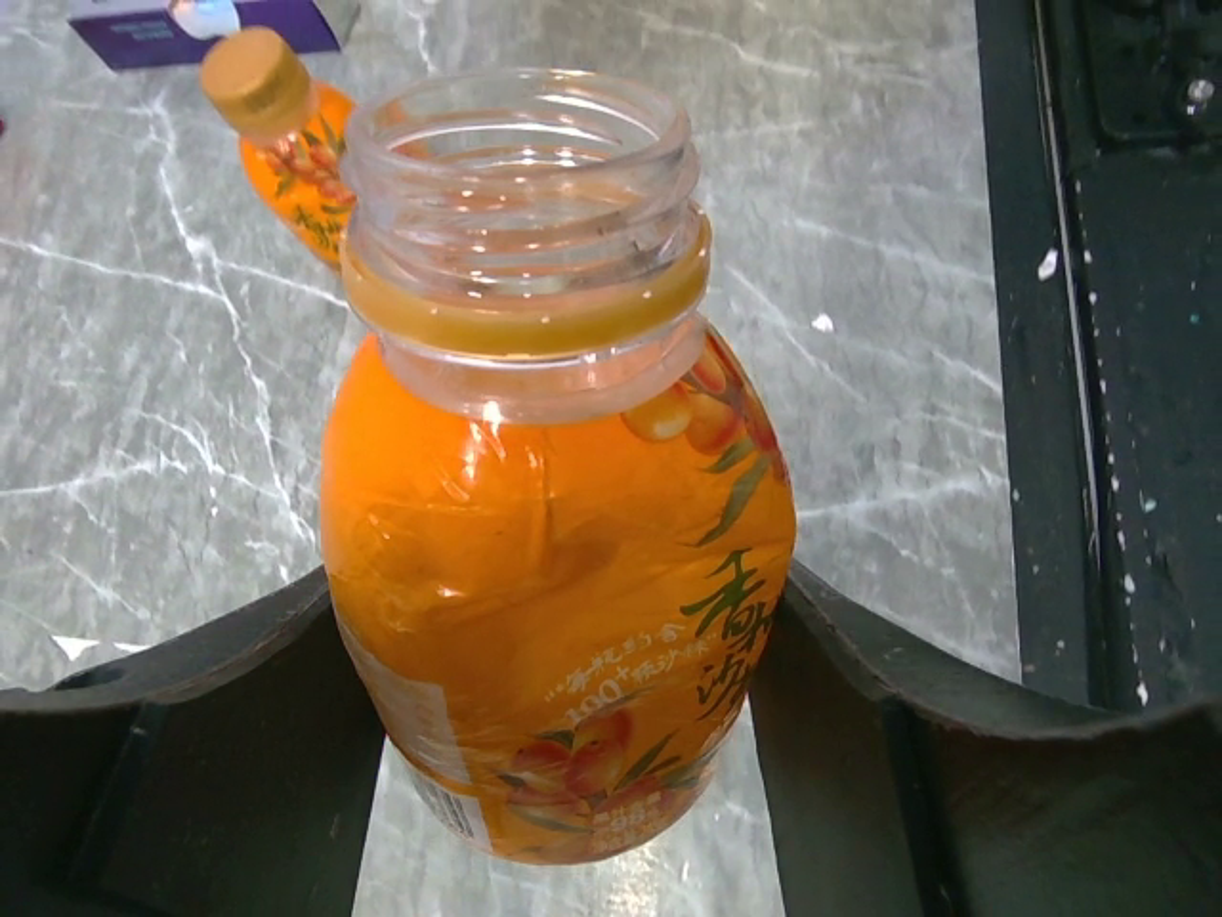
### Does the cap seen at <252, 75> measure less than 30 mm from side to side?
Nope

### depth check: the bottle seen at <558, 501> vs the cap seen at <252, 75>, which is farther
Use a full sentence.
Of the bottle seen at <558, 501> and the cap seen at <252, 75>, the more remote from the camera is the cap.

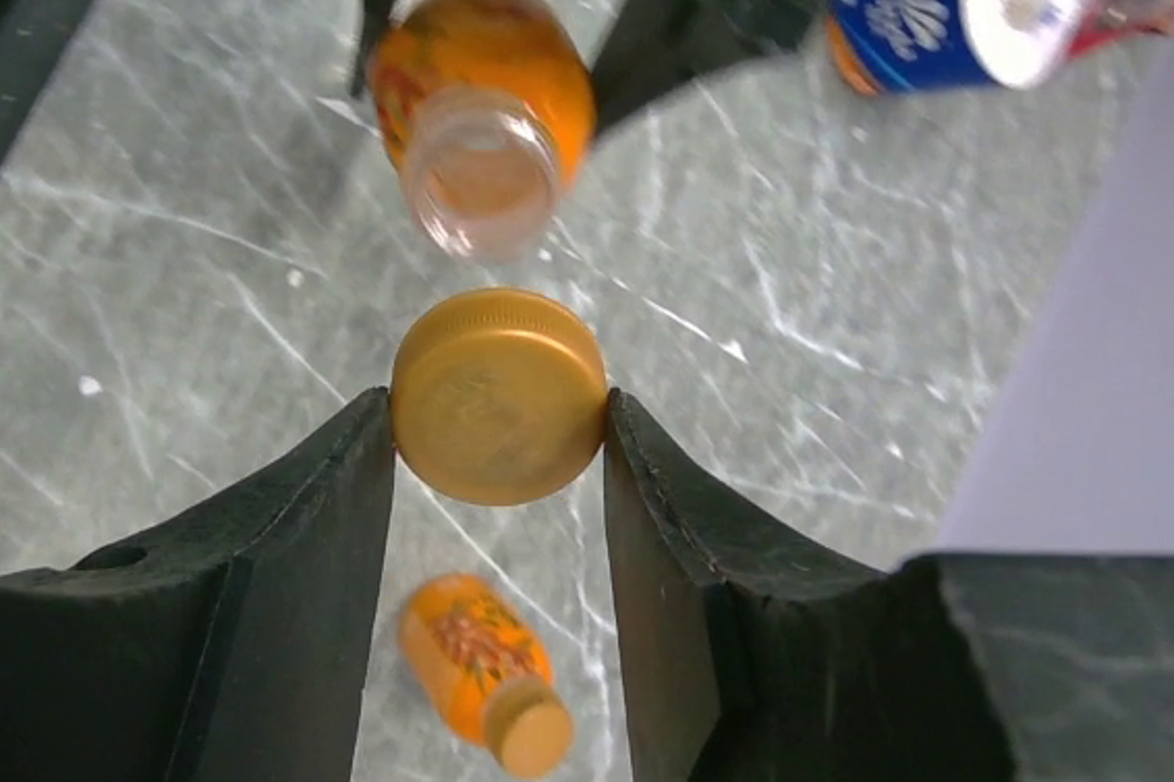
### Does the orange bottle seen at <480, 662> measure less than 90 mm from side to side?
Yep

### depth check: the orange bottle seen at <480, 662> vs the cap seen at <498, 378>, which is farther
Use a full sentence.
Of the orange bottle seen at <480, 662> and the cap seen at <498, 378>, the more remote from the camera is the orange bottle.

